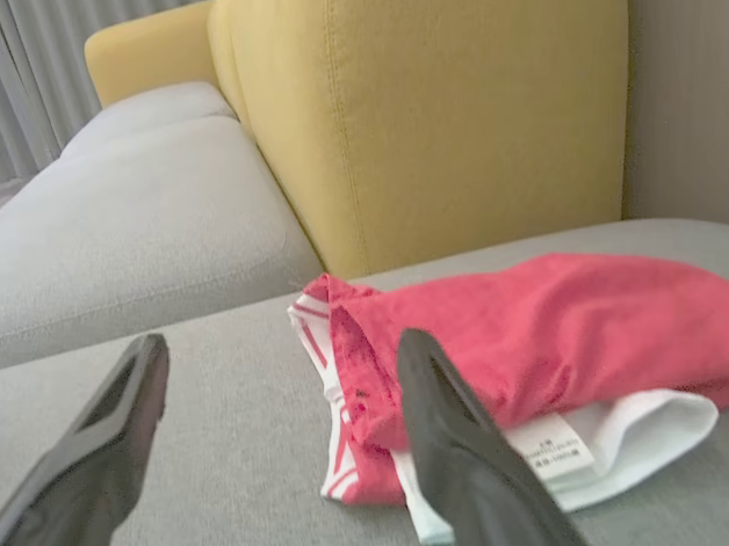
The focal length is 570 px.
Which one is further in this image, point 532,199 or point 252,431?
point 532,199

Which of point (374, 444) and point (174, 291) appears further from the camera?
point (174, 291)

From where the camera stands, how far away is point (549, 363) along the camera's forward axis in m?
0.253

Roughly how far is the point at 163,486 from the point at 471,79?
436 millimetres

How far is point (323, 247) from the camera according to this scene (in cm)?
68.0

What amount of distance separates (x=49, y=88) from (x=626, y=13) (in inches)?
140.98

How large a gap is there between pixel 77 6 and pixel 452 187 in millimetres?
3478

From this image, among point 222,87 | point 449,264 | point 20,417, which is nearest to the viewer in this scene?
point 20,417

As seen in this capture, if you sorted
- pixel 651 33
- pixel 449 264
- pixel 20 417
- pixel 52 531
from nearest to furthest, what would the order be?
pixel 52 531 → pixel 20 417 → pixel 449 264 → pixel 651 33

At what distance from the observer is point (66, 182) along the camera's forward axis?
1039 millimetres

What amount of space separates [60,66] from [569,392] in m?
3.803

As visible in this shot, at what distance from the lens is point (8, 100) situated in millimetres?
3240

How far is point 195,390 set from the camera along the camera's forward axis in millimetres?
328

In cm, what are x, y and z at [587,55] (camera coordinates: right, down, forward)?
(19.9, -19.7, 56.2)

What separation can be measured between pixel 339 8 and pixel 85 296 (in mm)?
390

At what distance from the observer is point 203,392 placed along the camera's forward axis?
0.327 meters

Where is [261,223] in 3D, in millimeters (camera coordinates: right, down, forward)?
(-129, -63, 712)

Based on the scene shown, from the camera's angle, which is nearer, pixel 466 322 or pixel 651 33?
pixel 466 322

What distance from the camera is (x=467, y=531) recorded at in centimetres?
7.6

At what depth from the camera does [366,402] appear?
0.823 ft

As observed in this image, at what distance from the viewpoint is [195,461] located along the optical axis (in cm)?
27.1

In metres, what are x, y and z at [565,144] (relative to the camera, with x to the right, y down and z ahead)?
(0.190, -0.123, 0.592)

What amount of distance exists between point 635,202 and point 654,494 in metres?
0.474
